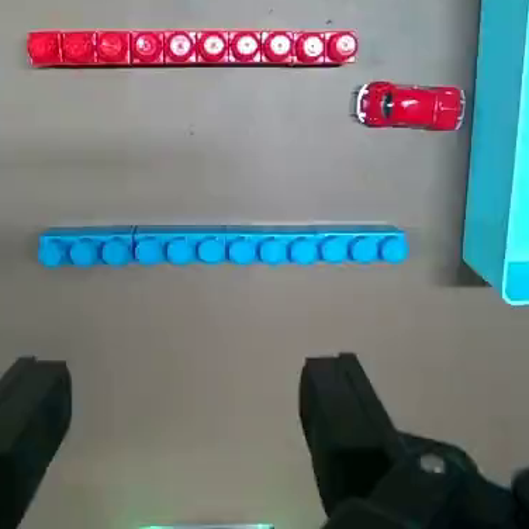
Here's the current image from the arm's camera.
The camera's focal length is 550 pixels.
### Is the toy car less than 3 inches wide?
Yes

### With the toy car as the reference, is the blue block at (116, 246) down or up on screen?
Down

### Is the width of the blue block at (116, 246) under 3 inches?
Yes

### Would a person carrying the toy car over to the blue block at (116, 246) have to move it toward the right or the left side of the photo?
Left

